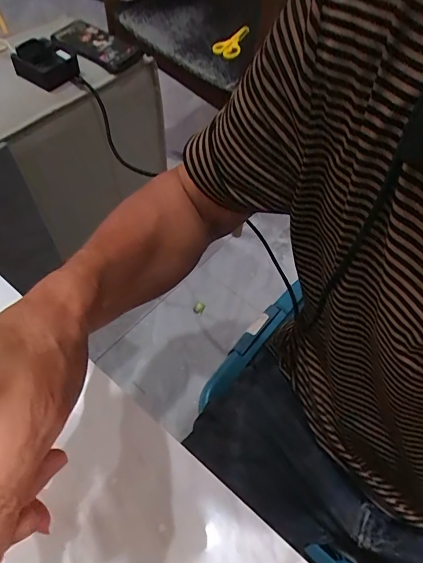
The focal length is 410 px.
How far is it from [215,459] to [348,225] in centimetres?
34.1

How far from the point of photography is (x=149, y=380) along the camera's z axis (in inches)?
36.87

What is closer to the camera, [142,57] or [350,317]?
[350,317]

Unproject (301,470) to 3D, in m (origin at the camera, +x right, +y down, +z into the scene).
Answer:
(0.099, 0.209, 0.451)

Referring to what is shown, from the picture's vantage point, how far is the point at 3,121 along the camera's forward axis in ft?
1.996

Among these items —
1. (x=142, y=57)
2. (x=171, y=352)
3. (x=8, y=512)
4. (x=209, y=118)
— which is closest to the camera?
(x=8, y=512)

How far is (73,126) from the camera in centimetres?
66.4

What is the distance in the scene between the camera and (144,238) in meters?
0.315

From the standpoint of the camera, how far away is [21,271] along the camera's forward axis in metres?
0.798

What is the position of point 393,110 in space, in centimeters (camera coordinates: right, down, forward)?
(10.0, -9.4, 22.5)

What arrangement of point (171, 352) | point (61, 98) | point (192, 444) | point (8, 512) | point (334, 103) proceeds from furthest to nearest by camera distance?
point (171, 352), point (61, 98), point (192, 444), point (334, 103), point (8, 512)

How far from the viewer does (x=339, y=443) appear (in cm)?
41.6

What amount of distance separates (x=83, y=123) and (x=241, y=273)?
0.567 meters

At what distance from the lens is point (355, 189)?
260mm

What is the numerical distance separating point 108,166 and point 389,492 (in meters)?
0.703

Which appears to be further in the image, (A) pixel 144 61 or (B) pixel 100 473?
(A) pixel 144 61

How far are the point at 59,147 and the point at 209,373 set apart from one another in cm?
58.6

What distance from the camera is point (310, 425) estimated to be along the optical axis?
1.495ft

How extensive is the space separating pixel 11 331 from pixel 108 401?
133 millimetres

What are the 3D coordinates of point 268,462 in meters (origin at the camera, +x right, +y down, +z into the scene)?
(0.064, 0.204, 0.461)

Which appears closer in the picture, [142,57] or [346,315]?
[346,315]

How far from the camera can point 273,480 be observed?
44.9 centimetres

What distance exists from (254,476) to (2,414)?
352 millimetres
